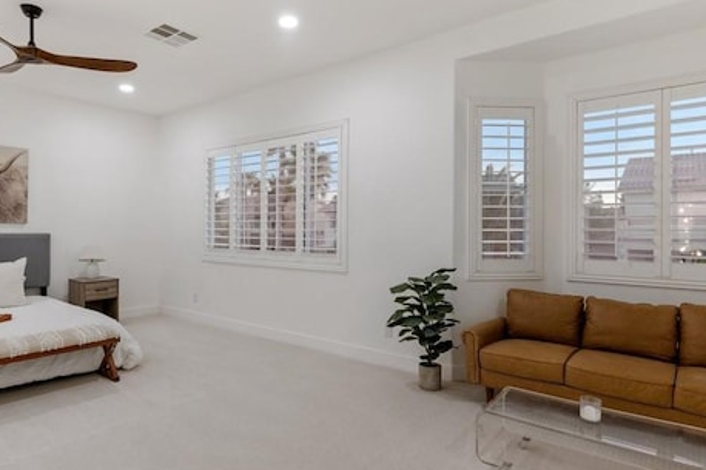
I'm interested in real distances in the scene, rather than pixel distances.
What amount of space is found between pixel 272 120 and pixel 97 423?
350cm

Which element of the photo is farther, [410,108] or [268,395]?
[410,108]

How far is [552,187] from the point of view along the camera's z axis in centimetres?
407

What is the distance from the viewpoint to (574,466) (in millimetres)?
2644

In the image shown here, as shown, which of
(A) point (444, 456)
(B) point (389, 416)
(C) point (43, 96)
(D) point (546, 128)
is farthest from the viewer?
(C) point (43, 96)

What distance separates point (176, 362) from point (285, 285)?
1.41 metres

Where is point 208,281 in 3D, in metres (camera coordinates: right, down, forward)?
(-1.89, 0.60, 5.87)

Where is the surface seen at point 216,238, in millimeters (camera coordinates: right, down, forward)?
(-1774, 37, 5818)

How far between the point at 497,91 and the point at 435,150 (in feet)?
2.33

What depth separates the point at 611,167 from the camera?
150 inches

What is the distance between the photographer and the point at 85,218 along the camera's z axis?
18.6ft

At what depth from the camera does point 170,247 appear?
6.41 m

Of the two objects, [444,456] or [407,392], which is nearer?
[444,456]

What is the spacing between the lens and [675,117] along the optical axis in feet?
11.7

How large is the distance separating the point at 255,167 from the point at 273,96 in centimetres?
84

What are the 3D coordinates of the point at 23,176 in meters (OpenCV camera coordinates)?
(-3.84, -0.68, 5.05)

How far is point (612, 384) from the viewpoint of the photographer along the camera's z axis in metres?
2.92

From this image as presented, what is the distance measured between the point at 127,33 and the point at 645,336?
14.9 feet

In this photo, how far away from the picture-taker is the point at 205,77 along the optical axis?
4.87 meters

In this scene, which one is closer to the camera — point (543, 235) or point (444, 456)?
point (444, 456)

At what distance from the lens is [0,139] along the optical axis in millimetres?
4867

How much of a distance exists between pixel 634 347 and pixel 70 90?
19.8 feet

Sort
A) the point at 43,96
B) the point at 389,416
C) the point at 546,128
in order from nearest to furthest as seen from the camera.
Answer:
the point at 389,416 → the point at 546,128 → the point at 43,96
